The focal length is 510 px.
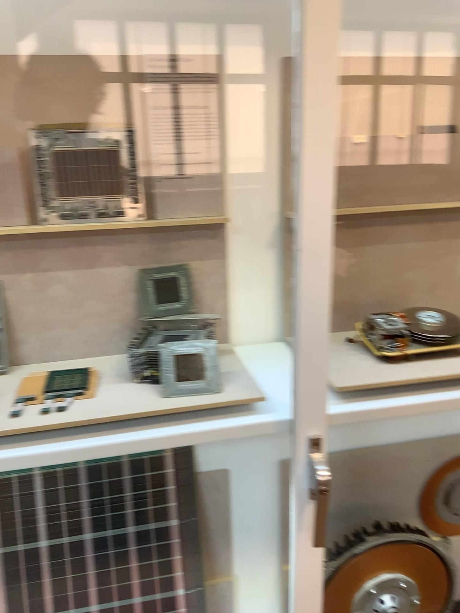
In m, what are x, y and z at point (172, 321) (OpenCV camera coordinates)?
(-0.12, 0.04, 1.07)

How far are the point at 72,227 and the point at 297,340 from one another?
41cm

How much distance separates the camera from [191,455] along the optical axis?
1.27 meters

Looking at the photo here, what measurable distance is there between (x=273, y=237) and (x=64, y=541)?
85 cm

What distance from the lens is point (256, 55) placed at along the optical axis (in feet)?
3.43

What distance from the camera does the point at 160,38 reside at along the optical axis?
999 millimetres

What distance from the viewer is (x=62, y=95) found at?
985 mm

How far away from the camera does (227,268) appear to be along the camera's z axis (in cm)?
115

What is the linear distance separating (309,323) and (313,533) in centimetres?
38

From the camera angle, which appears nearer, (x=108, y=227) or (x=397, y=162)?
(x=108, y=227)

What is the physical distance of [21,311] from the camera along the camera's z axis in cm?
106

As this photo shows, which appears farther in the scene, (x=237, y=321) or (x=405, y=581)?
(x=405, y=581)

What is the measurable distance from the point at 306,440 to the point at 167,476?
515 mm

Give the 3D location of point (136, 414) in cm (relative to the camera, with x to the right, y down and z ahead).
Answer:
(-16, 19, 86)

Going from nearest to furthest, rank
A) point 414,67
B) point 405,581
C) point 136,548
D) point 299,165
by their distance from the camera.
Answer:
point 299,165
point 414,67
point 136,548
point 405,581

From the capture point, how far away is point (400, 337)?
41.0 inches

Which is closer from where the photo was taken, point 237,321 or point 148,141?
point 148,141

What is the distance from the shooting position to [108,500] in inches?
47.5

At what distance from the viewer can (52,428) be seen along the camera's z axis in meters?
0.85

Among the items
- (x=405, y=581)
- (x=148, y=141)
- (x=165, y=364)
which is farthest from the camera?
(x=405, y=581)

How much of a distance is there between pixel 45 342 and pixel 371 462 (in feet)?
2.97

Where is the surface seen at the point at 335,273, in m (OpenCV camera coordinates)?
(0.24, -0.06, 1.17)

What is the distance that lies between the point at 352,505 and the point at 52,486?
80 cm
